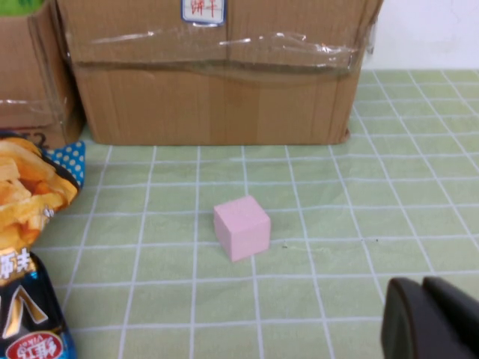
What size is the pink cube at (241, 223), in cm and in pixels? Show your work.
Physical size ~ 4.8 cm
Opposite edges: (234, 200), (252, 254)
Size in the image = sqrt((252 - 234)**2 + (254 - 200)**2) = 57 px
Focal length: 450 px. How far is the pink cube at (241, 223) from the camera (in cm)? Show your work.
Distance from the camera = focal length * physical size / size in the image = 450 * 4.8 / 57 = 37.9 cm
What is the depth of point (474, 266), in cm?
38.7
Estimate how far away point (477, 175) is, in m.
0.485
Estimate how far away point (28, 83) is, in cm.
41.7
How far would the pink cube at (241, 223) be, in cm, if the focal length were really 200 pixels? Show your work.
Distance from the camera = focal length * physical size / size in the image = 200 * 4.8 / 57 = 16.8 cm
